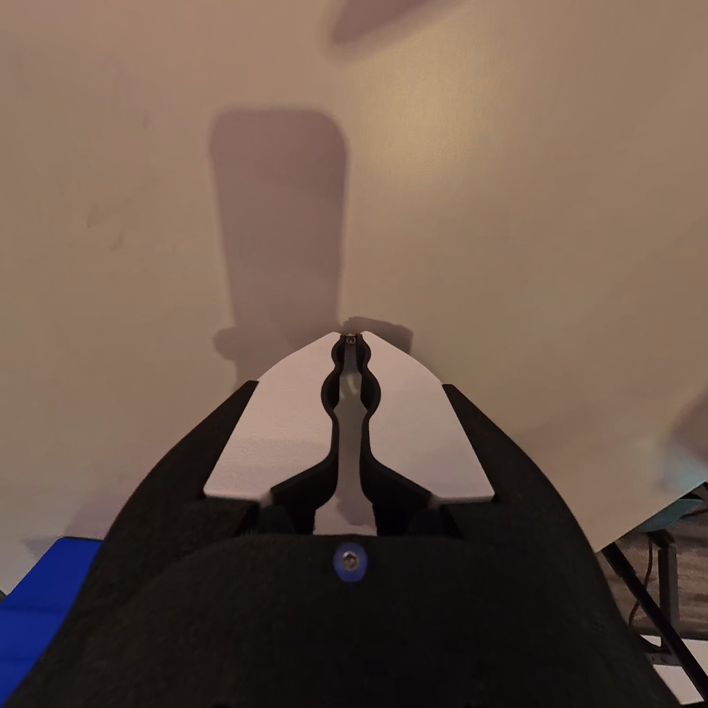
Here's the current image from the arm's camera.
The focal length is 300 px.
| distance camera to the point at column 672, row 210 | 5 in. |
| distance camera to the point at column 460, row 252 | 5 in. |
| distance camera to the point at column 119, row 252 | 5 in. |
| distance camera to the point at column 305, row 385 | 4 in. |
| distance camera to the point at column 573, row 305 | 5 in. |
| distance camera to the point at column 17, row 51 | 4 in. |
